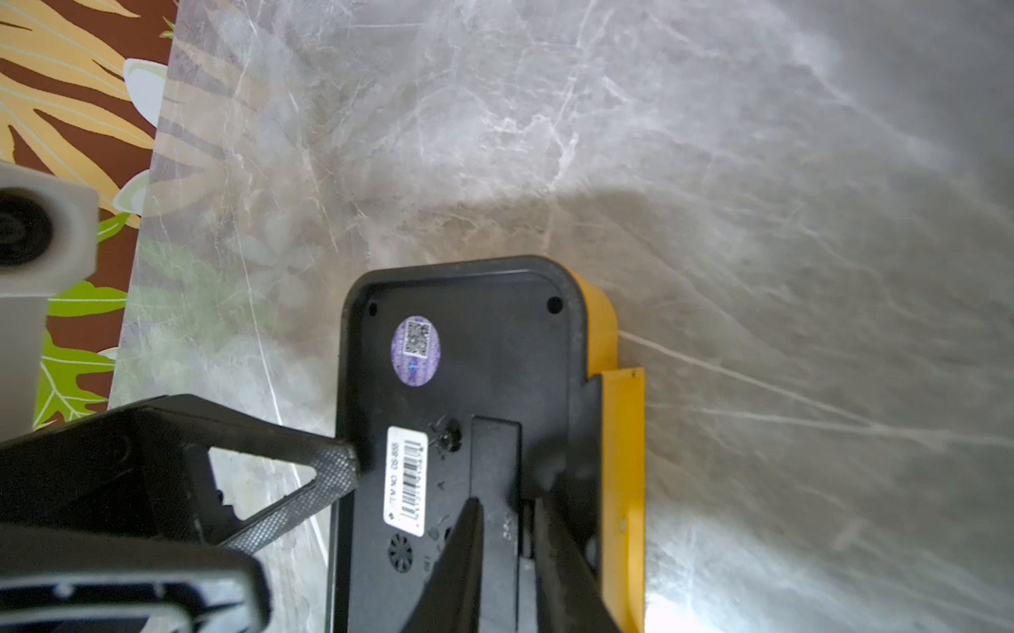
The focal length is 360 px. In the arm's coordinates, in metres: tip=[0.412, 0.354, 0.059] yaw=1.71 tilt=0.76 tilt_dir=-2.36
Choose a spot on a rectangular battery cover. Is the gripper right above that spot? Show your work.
Rectangular battery cover: pixel (496, 460)
Where the gripper would land: (513, 513)
Offset right in the image ≈ -0.005 m
Offset up in the image ≈ 0.013 m
Image right, in the arm's axes = (cos(yaw), sin(yaw)) = (cos(1.71), sin(1.71)) = (-0.139, 0.990)
Image up, in the arm's axes = (-sin(yaw), cos(yaw)) = (-0.990, -0.139)
Move = offset right × image right + offset up × image up = -0.005 × (-0.139, 0.990) + 0.013 × (-0.990, -0.139) = (-0.012, -0.007) m
Target = tip + move = (0.412, 0.354) + (-0.012, -0.007) = (0.400, 0.347) m
Length of the move = √((-0.012)² + (-0.007)²) = 0.014 m
Lined up (within 0.02 m)? 0.014 < 0.02, so yes
